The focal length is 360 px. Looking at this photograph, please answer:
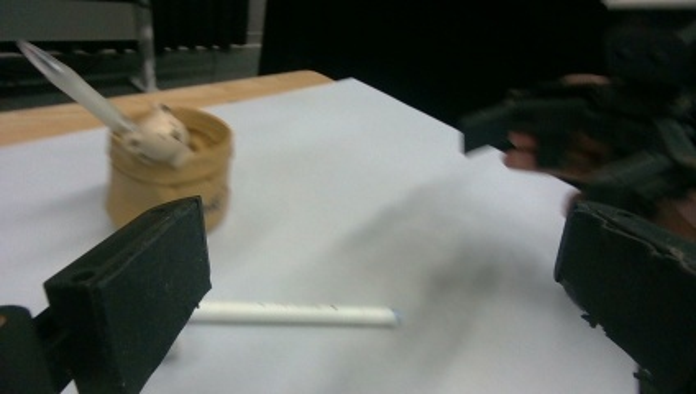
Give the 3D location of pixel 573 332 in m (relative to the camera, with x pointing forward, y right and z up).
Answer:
(0.296, 0.189, -0.113)

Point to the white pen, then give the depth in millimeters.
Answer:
(294,314), 231 millimeters

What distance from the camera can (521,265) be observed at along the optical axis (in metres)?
0.351

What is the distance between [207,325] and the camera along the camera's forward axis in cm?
21.9

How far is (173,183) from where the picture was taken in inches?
8.72

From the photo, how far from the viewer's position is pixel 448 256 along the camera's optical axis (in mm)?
332

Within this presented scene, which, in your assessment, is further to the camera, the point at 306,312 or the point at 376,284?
the point at 376,284

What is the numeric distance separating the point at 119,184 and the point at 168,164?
0.144 feet

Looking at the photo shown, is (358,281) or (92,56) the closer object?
(358,281)

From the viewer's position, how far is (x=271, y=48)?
150.1 cm

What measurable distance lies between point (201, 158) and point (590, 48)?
1.130 meters

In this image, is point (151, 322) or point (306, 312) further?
point (306, 312)

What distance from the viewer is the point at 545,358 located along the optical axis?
265 mm

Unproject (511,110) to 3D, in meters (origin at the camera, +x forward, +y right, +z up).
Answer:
(0.236, 0.109, 0.058)

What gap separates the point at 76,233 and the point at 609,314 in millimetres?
299

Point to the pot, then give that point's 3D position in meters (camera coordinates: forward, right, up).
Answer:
(168, 168), at (0.214, -0.109, 0.018)

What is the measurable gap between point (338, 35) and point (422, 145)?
1.042 meters

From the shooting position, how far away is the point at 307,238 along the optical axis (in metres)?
0.302

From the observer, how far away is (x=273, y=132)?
436mm
